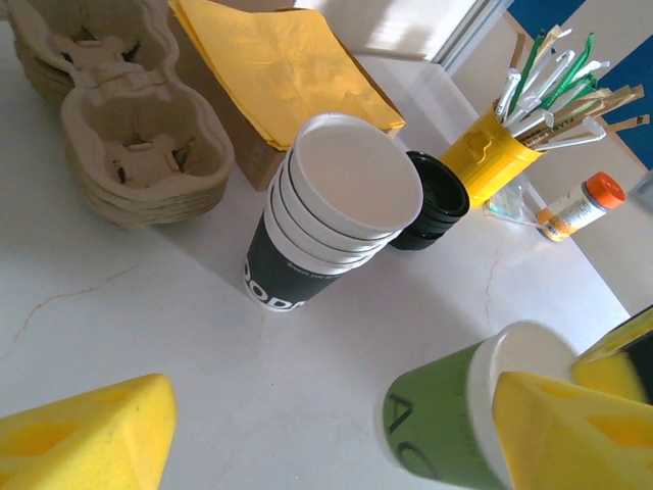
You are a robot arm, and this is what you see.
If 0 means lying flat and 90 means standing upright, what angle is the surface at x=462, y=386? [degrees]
around 87 degrees

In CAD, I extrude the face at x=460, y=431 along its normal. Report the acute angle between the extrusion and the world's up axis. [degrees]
around 81 degrees

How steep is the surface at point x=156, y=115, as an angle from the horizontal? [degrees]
around 74 degrees

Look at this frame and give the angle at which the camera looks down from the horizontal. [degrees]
around 48 degrees

